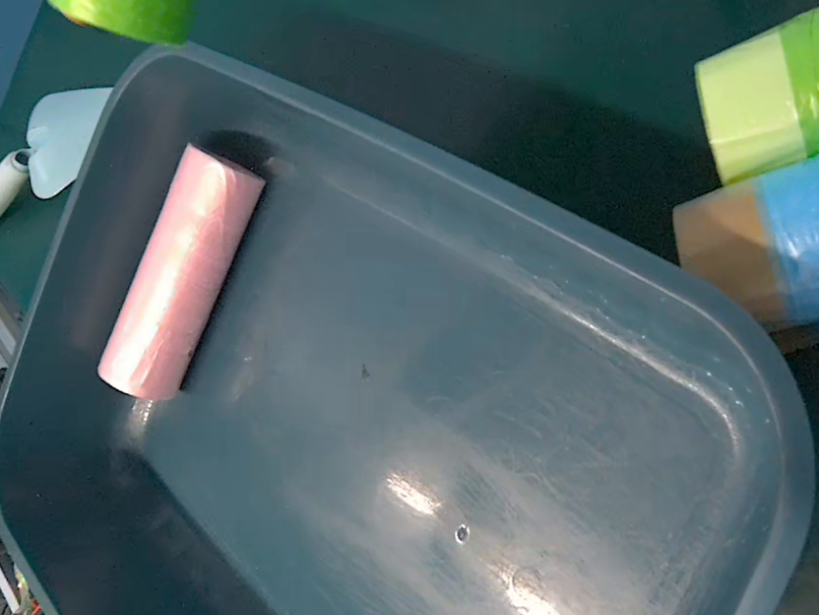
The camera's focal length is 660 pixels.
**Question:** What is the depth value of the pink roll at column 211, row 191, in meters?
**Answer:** 0.336 m.

